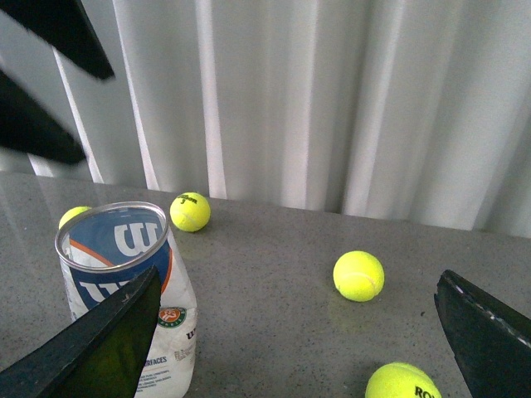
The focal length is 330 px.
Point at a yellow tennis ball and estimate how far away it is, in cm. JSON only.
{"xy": [358, 271], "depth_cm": 43.0}
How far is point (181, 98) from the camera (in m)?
0.625
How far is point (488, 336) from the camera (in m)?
0.078
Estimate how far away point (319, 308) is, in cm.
44.6
